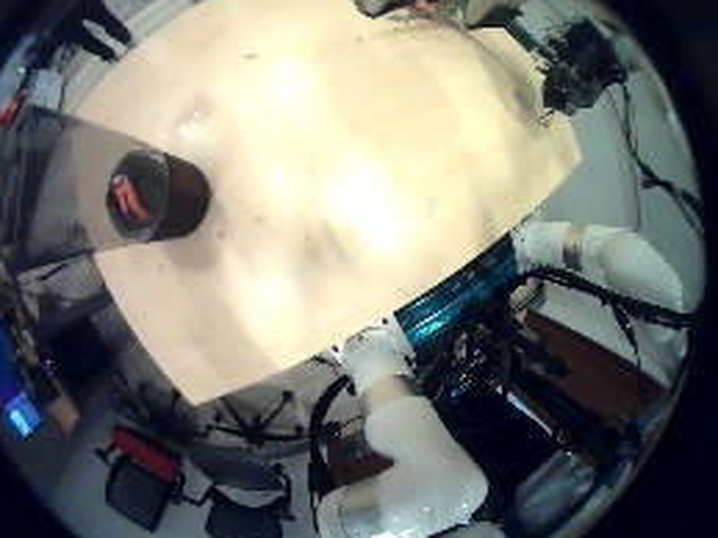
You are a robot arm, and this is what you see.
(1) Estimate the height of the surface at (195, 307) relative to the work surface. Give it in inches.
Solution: Its height is 0.0 inches.
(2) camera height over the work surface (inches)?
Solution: The camera is at 11.7 inches.
